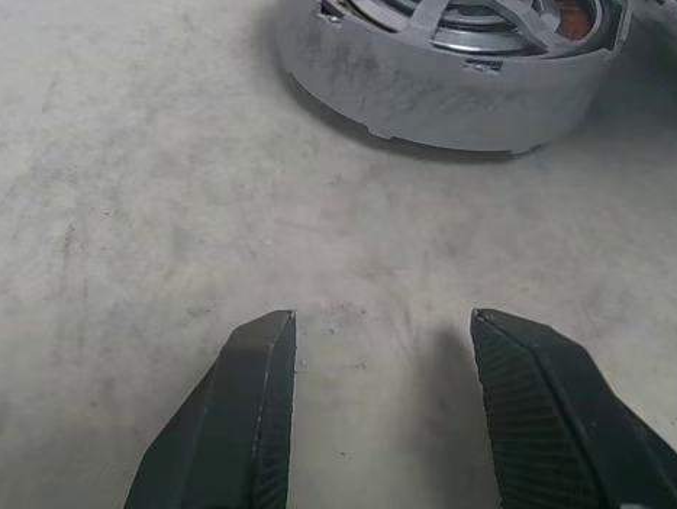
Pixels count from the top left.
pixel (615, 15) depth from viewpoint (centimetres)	13.9
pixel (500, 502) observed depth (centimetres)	8.4
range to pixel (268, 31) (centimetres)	16.9
